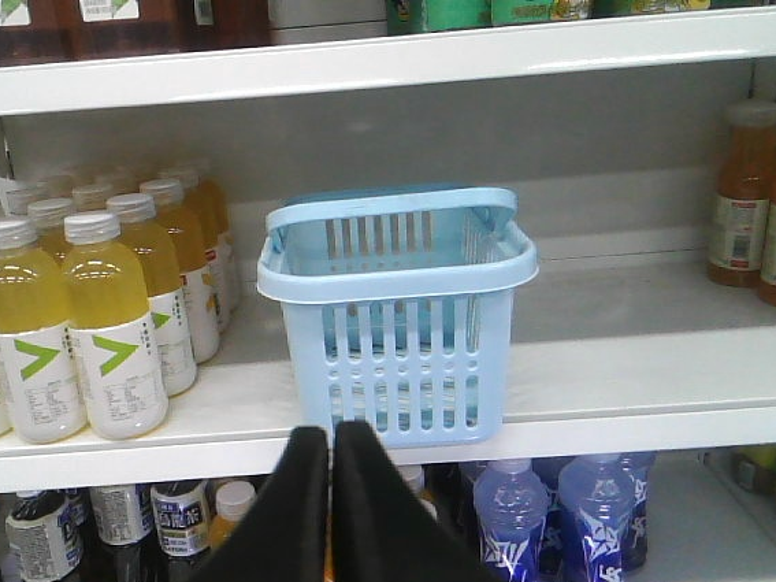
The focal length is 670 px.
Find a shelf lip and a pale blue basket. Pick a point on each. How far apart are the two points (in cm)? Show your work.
Shelf lip: at (600, 44), depth ≈ 44.3 cm
Pale blue basket: at (393, 284), depth ≈ 44.6 cm
Gap across the image ≈ 20.6 cm
Depth gap = 44.6 - 44.3 = 0.3 cm
Straight-line distance = √(gap across the image² + depth gap²) = √(20.6² + 0.3²) = 20.6 cm
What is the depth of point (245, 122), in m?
0.810
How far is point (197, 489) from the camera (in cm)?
70.7
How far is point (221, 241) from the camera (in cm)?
76.5
